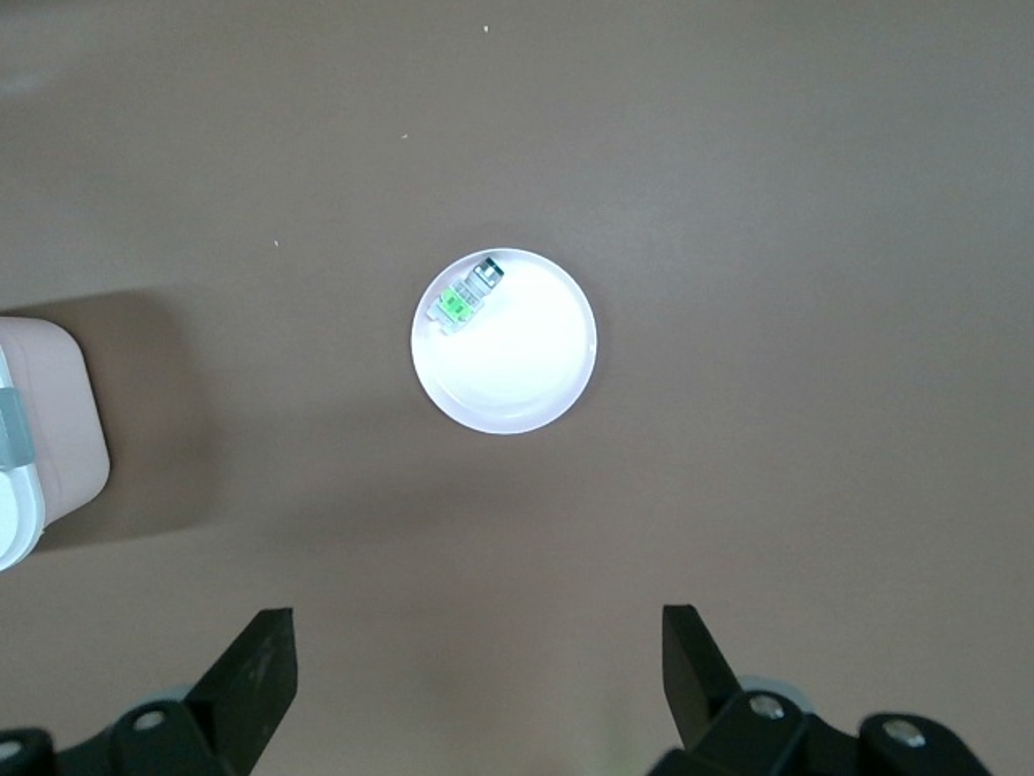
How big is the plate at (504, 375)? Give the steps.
Real size: about 18.5 cm
Edge pixels: (504, 249), (504, 434)
Apparent size = 434 - 249 = 185 px
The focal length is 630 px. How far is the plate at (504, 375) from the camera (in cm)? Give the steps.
Depth = focal length * real size / apparent size = 630 * 18.5 / 185 = 63.0 cm
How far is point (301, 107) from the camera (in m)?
0.61
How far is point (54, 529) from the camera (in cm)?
67.1
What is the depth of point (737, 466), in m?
0.65
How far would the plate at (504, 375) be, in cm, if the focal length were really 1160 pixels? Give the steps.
Depth = focal length * real size / apparent size = 1160 * 18.5 / 185 = 116.0 cm
